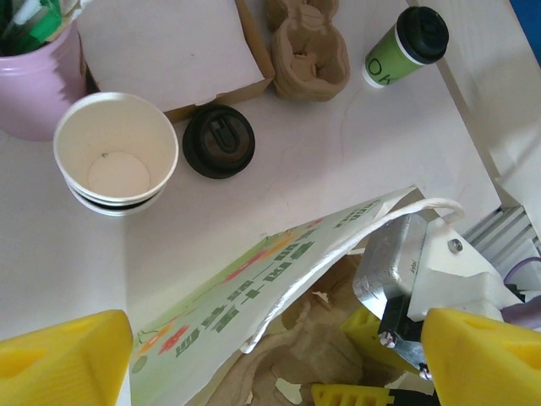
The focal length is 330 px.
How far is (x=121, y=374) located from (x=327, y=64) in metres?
0.474

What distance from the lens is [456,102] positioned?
68.9 centimetres

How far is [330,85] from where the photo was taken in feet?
1.473

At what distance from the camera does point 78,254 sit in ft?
1.184

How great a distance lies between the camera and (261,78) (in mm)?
448

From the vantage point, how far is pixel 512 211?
2.239 ft

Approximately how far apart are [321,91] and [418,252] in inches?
14.14

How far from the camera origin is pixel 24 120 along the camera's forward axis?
31.7 centimetres

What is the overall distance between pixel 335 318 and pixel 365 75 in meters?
0.451

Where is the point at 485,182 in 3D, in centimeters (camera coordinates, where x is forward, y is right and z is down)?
(65.8, 42.8, -4.1)

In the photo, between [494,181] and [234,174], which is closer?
[234,174]

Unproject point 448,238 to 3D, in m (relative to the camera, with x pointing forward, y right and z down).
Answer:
(0.134, 0.072, 0.015)

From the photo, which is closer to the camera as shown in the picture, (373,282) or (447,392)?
(447,392)

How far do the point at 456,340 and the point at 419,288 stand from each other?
36 millimetres

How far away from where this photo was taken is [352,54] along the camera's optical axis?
22.56 inches

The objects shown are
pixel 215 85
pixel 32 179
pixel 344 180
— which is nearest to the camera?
pixel 32 179

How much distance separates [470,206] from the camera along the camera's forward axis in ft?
2.054
